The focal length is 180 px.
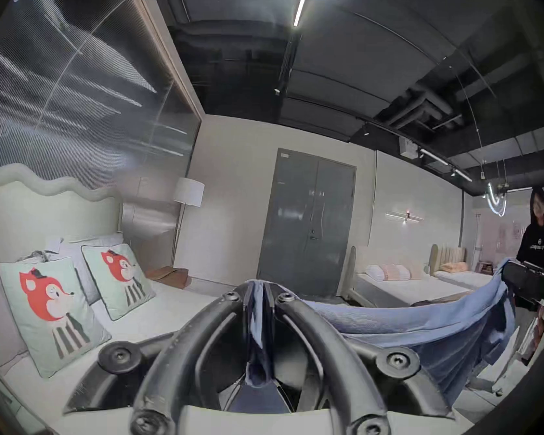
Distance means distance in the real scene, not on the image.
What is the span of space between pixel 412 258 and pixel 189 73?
593.1cm

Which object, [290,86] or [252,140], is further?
[252,140]

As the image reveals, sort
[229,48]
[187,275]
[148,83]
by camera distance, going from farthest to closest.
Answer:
[229,48]
[187,275]
[148,83]

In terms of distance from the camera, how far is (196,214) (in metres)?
2.718

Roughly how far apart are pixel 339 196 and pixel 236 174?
1.752 metres

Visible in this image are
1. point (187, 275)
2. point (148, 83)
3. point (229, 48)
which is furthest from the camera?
point (229, 48)

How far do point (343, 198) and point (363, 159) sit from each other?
0.874 meters

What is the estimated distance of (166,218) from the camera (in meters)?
2.200

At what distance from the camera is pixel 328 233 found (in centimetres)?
297.5

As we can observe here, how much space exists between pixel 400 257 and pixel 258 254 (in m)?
2.622

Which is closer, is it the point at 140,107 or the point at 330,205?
the point at 140,107

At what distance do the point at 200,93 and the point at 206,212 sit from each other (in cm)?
224.4

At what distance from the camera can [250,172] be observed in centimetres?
283.4

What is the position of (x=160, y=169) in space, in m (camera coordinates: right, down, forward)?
(-1.298, -0.549, 1.851)

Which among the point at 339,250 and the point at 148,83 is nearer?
the point at 148,83

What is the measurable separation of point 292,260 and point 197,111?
9.257 feet

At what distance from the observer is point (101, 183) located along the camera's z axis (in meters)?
0.941

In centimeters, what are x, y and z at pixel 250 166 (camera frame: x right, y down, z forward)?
(-34.5, -80.8, 283.2)

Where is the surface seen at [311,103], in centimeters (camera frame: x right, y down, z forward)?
(56.0, -155.3, 218.7)

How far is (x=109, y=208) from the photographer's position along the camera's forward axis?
103.0 centimetres

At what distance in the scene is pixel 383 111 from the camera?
2.878 meters

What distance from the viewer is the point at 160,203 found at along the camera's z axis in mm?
1991

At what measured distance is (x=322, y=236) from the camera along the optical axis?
2.965 m
